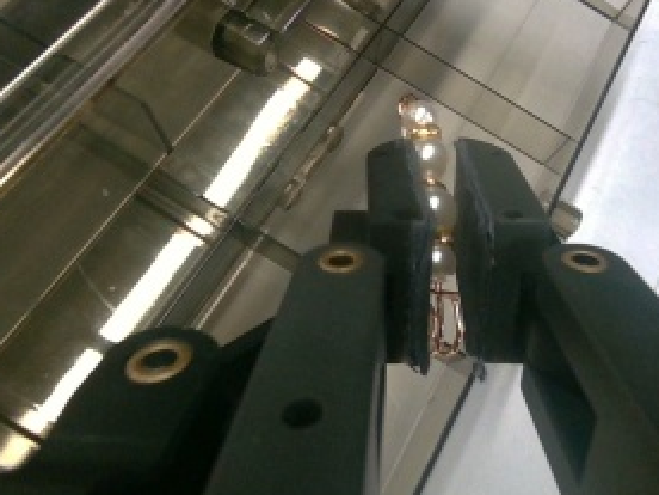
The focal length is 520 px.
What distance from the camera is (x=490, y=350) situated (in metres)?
0.092

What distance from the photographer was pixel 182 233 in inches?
7.32

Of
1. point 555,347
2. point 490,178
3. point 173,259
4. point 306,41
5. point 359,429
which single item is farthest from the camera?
point 306,41

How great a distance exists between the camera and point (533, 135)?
197 mm

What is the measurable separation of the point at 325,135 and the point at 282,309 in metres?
0.135

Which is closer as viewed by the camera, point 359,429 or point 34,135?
point 359,429

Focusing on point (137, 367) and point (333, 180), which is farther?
point (333, 180)

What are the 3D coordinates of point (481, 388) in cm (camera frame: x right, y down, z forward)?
(5.0, 4.6, 16.6)

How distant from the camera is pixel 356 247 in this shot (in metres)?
0.085

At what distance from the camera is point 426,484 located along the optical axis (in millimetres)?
157

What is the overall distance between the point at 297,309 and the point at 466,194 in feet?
0.143

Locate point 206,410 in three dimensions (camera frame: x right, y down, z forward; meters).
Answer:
(-0.014, 0.019, 0.063)

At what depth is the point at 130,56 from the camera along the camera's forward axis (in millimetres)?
94

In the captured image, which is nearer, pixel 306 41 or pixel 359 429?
pixel 359 429

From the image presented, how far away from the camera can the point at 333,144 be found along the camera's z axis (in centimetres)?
19.6

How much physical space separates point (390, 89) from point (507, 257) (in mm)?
137

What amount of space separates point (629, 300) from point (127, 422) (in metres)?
0.063

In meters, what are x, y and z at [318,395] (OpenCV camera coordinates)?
(-0.001, 0.016, 0.058)

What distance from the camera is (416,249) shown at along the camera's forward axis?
0.088m

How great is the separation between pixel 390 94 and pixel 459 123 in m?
0.030

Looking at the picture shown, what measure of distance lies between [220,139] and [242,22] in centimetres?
9.5

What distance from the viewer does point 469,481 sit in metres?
0.157

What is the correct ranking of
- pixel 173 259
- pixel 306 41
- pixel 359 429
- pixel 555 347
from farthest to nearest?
pixel 306 41 → pixel 173 259 → pixel 555 347 → pixel 359 429
